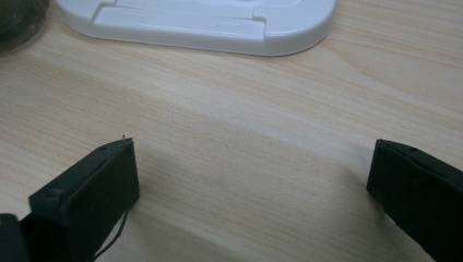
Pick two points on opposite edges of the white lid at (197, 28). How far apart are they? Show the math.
Actual span ~ 14.6 cm
Edges: (73, 28), (330, 28)
Span in pixels = 330 - 73 = 257 px
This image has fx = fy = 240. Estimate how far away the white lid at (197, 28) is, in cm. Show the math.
Distance from the camera = focal length * actual span / span in pixels = 240 * 14.6 / 257 = 13.6 cm
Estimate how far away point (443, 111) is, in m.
0.114
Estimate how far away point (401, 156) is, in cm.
6.9
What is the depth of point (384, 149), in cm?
7.5
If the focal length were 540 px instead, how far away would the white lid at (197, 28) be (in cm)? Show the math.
Distance from the camera = focal length * actual span / span in pixels = 540 * 14.6 / 257 = 30.7 cm
